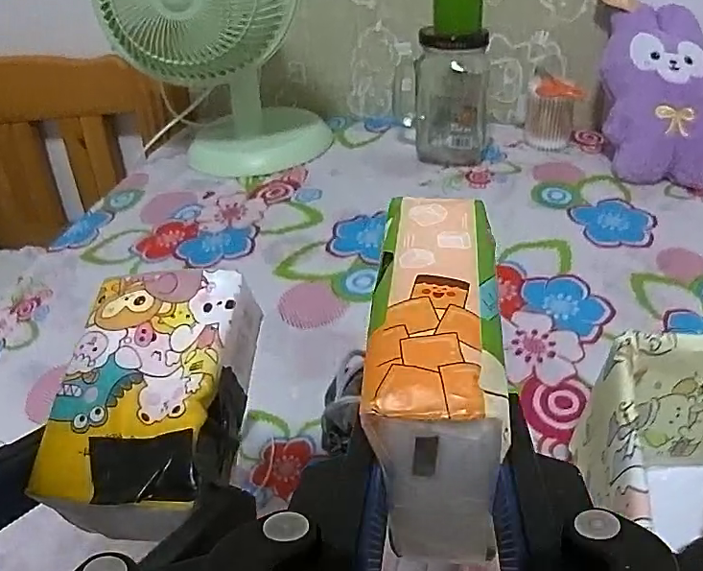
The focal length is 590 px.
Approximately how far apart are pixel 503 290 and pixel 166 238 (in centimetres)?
31.1

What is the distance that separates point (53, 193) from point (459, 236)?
993mm

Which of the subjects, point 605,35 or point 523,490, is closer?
point 523,490

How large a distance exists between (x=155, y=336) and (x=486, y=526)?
0.099 m

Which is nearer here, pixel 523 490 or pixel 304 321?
pixel 523 490

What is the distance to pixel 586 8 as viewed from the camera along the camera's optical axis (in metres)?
0.606

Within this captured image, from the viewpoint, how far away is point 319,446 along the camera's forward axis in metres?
0.333

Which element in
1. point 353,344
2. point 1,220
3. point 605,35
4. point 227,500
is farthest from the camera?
point 1,220

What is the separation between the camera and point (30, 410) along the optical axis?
0.367 m

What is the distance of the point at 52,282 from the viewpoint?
495mm

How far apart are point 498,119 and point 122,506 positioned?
0.689 metres

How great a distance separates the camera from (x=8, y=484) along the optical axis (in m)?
0.125

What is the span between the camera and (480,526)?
109mm

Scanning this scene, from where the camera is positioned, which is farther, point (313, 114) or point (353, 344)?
point (313, 114)

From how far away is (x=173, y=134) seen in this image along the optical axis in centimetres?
77.1

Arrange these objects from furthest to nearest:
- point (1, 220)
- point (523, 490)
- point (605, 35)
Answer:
1. point (1, 220)
2. point (605, 35)
3. point (523, 490)

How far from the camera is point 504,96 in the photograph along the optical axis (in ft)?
2.289

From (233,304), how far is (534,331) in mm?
283

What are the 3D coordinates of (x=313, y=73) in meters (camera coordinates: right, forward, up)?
(-0.055, 0.740, 0.275)

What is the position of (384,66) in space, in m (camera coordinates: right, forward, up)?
(0.036, 0.713, 0.276)

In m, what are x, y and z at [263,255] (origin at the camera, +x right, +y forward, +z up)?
(-0.076, 0.502, 0.025)

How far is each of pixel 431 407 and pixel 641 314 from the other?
0.364 m

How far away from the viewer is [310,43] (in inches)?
28.21
